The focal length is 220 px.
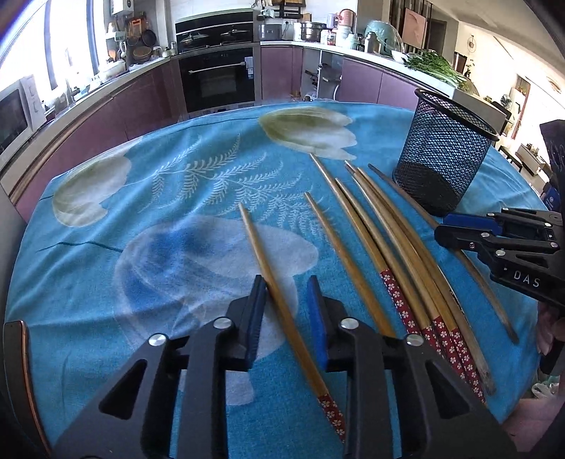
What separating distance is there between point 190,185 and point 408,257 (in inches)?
7.22

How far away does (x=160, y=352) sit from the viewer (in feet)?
0.182

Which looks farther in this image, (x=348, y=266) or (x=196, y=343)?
(x=348, y=266)

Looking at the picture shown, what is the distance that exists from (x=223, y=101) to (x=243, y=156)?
2.199 meters

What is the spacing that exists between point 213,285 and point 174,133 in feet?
0.659

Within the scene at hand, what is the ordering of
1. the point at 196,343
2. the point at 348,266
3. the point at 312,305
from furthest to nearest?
the point at 348,266, the point at 312,305, the point at 196,343

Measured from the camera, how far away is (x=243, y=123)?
23.4 cm

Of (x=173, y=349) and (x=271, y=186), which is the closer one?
(x=173, y=349)

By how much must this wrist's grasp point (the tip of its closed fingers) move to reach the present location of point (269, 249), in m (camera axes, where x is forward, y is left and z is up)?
(0.011, 0.010, 0.021)

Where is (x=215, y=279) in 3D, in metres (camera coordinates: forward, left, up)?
(0.126, 0.042, -0.031)

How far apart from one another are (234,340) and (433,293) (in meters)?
0.124

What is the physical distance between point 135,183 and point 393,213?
0.246 m

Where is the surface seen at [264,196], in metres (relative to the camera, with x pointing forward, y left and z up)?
(0.173, 0.016, 0.025)

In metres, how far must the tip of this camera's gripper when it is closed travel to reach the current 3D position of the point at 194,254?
0.062

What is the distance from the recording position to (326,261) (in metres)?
0.136

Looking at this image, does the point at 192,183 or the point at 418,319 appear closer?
the point at 418,319

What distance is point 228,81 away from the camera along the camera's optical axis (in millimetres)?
1760

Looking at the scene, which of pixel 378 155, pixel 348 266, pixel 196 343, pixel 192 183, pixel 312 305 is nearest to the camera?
pixel 196 343

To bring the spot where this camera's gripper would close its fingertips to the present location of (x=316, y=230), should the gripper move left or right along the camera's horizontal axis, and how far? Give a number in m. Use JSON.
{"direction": "right", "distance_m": 0.022}

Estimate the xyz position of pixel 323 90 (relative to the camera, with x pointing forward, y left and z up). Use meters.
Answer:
(1.442, -0.300, 1.080)

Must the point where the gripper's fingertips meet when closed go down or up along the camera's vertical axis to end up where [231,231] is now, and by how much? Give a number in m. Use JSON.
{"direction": "up", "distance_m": 0.033}

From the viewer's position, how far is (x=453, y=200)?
0.500ft

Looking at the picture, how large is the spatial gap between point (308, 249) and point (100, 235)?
177 mm

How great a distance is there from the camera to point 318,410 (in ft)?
0.258

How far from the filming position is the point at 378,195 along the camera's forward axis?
0.174m

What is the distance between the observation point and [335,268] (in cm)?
13.3

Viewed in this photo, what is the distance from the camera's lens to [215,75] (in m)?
1.669
